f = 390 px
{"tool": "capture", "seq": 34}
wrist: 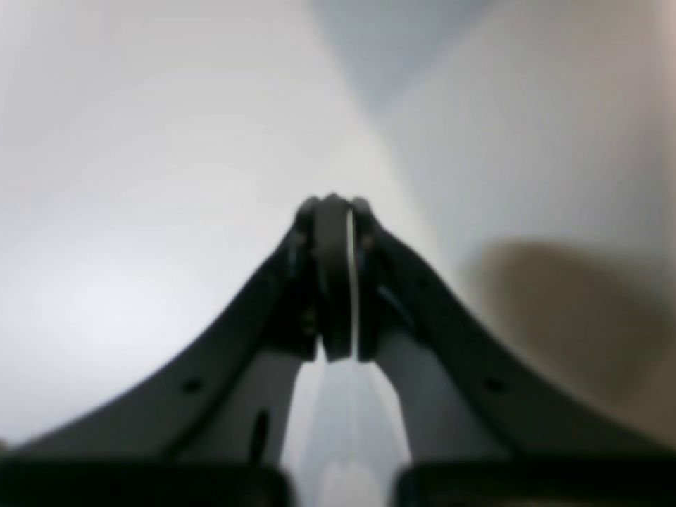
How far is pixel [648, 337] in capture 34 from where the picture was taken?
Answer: Approximately 14.4 centimetres.
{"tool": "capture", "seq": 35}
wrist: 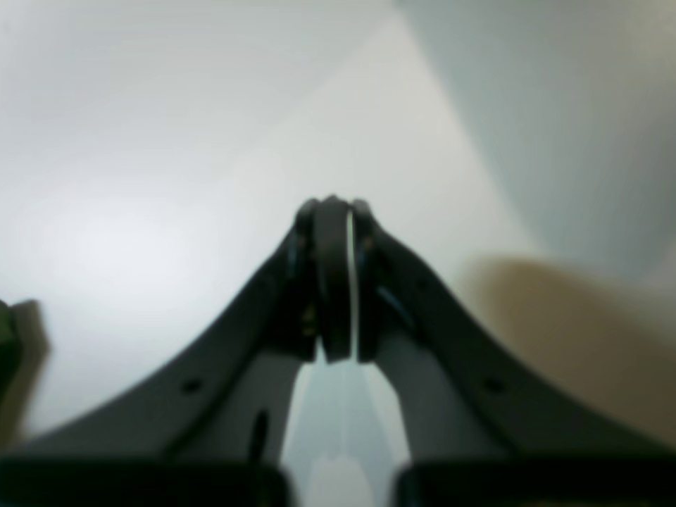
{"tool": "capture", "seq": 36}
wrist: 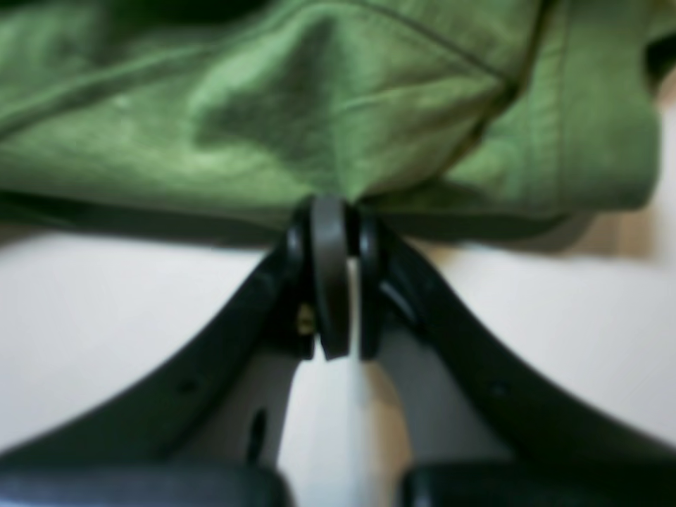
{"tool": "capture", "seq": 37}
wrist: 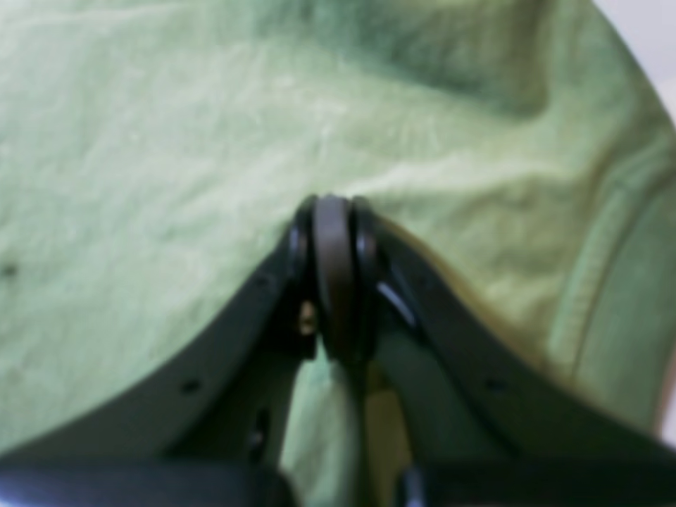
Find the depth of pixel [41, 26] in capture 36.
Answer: Approximately 10.7 centimetres.
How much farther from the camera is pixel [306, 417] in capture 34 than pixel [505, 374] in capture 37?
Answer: 9.9 centimetres.
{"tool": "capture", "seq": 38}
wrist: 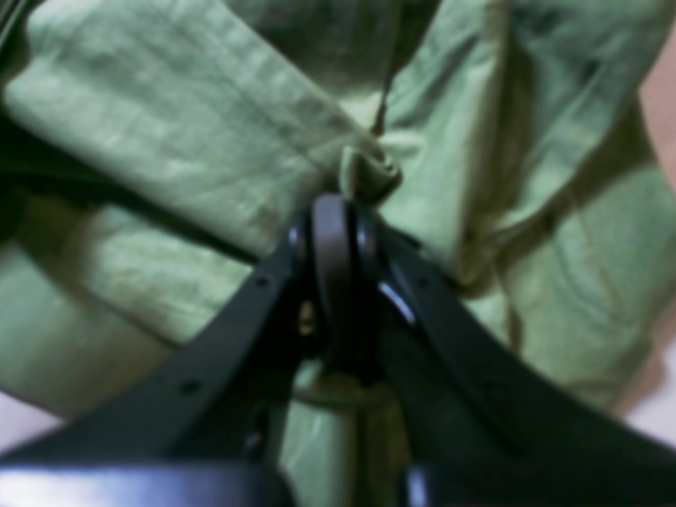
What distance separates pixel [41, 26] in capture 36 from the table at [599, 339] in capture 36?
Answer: Approximately 18.8 centimetres.
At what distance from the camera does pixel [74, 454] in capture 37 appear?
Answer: Approximately 4.7 centimetres.
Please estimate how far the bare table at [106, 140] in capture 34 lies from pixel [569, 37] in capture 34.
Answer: Approximately 23.1 centimetres.
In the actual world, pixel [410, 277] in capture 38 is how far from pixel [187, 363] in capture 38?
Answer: Approximately 4.6 centimetres.
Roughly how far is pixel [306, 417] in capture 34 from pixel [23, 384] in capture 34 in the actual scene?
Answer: Approximately 13.4 centimetres.
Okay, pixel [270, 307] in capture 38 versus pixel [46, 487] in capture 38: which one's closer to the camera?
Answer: Pixel [46, 487] in capture 38.
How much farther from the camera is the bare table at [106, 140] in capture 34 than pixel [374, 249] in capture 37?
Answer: 10.8 centimetres.
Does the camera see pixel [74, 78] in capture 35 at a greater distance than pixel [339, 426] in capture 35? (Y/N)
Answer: Y.
